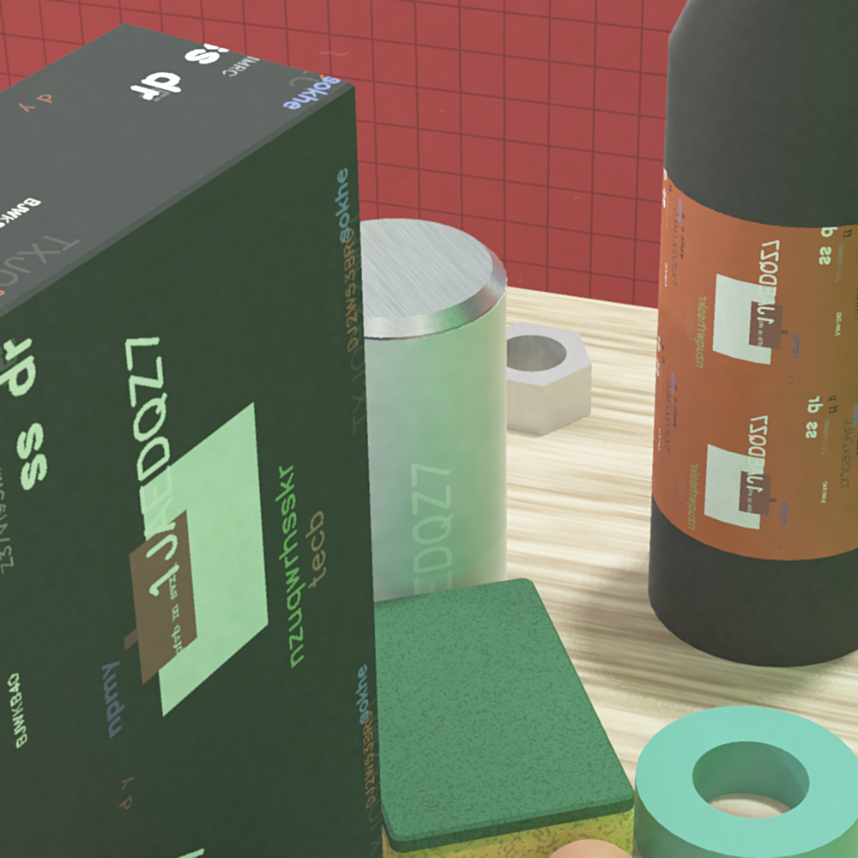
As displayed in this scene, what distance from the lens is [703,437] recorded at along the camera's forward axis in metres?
0.723

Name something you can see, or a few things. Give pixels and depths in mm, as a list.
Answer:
- nut (546, 378): 857 mm

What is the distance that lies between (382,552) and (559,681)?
2.68 inches

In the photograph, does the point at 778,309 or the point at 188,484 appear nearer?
the point at 188,484

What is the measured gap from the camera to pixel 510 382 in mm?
857

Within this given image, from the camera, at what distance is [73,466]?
0.413m

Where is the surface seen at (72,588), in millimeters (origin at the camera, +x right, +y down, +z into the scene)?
(-60, 27, 423)

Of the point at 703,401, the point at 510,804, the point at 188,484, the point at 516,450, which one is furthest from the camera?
the point at 516,450

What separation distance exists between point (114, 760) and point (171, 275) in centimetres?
9.1

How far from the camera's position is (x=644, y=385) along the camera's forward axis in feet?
2.923

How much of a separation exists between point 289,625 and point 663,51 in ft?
2.136

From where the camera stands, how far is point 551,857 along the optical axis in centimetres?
65.0

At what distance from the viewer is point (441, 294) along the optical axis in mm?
703

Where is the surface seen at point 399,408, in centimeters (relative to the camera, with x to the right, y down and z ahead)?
(-0.8, -0.6, 70.4)

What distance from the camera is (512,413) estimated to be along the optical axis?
0.864 m

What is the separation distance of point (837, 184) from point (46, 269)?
1.055 ft

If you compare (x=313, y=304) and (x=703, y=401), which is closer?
(x=313, y=304)

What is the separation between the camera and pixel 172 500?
0.441 metres
